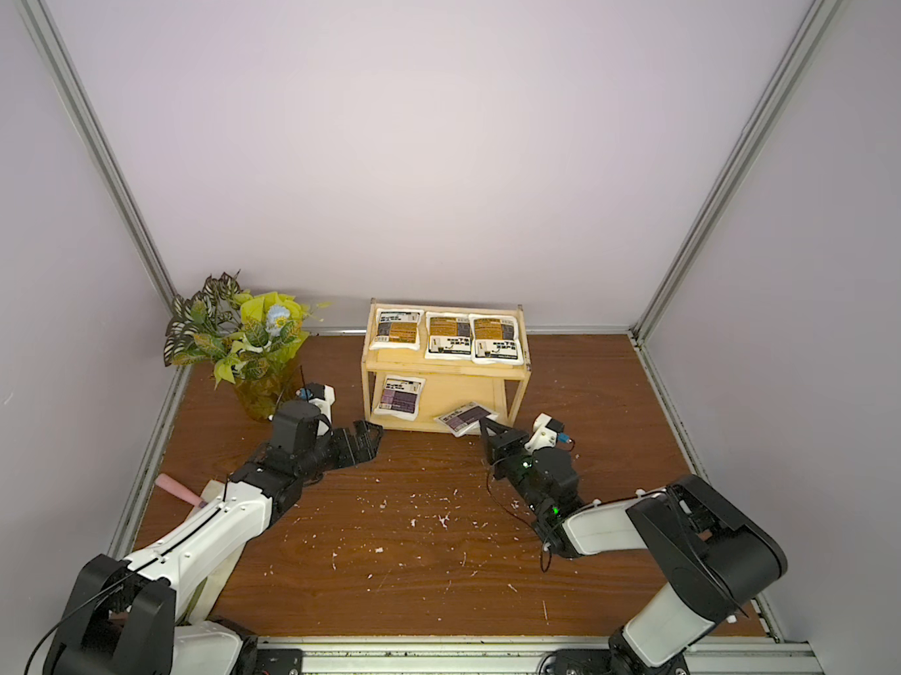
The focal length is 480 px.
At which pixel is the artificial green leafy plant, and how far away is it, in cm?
(220, 324), 102.5 cm
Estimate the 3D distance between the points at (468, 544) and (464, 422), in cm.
22.8
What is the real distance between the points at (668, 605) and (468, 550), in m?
0.372
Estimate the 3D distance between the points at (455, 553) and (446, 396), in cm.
34.8
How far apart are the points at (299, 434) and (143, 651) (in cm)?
30.9
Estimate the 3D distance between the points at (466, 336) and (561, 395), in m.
0.345
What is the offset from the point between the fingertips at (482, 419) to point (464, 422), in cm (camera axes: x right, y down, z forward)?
-2.9, 0.8, 2.0
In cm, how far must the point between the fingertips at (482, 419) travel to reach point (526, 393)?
9.6
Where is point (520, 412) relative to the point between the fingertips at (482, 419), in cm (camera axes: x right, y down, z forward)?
8.6, -0.9, 4.3
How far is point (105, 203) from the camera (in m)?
0.946
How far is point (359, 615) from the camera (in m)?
0.815
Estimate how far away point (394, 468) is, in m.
0.996
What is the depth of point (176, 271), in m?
1.137
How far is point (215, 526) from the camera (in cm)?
53.0
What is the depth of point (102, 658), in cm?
42.7
